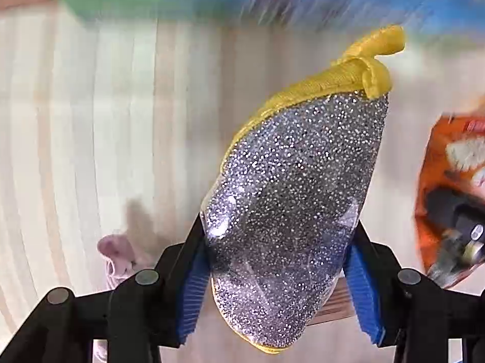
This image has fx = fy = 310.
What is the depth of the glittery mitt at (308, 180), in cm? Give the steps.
True size ≈ 4.4 cm
Opposite edges: (226, 151), (364, 201)
Apparent size = √((364 - 226)² + (201 - 151)²) = 147 px
Distance from the camera = focal length × true size / apparent size = 310 × 4.4 / 147 = 9.3 cm
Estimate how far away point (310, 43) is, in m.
0.220
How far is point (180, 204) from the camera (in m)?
0.203
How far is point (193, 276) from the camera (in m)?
0.082
